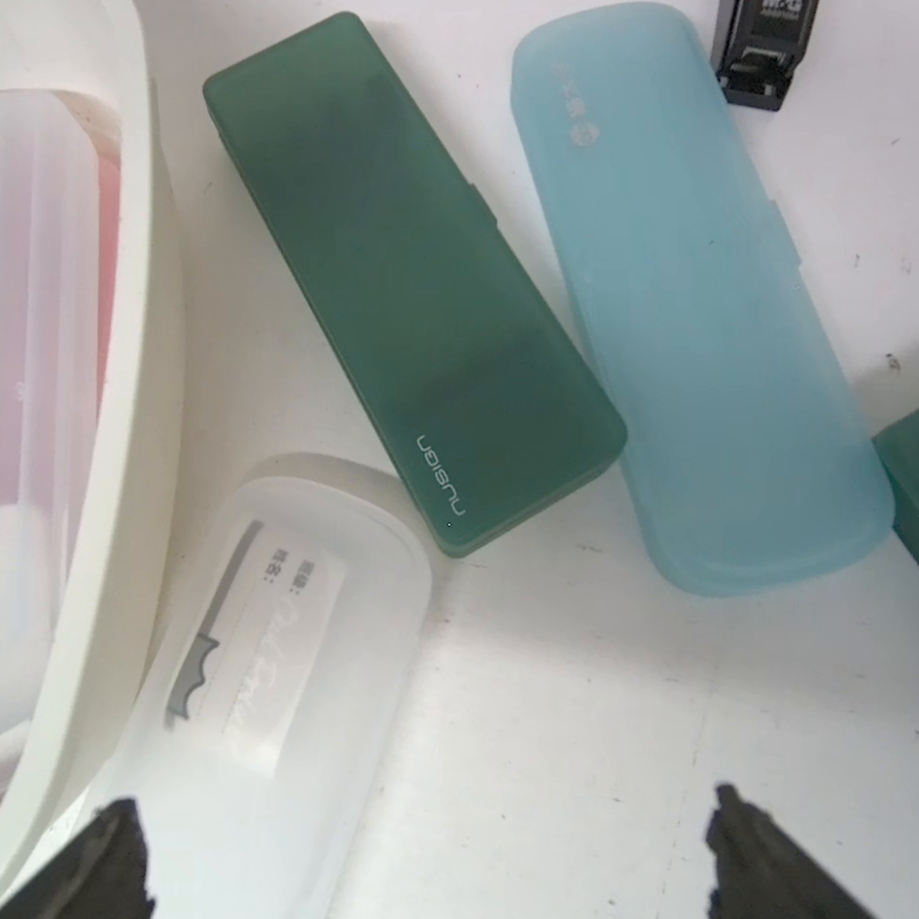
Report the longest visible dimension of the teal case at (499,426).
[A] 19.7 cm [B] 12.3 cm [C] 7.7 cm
A
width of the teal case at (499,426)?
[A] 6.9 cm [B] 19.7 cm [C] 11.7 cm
A
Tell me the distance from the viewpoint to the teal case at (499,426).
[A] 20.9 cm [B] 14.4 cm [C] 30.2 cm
A
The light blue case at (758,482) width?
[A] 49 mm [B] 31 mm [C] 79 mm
C
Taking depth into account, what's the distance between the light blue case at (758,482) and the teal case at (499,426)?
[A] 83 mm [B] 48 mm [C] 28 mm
A
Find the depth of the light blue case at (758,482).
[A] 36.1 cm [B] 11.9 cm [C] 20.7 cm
C
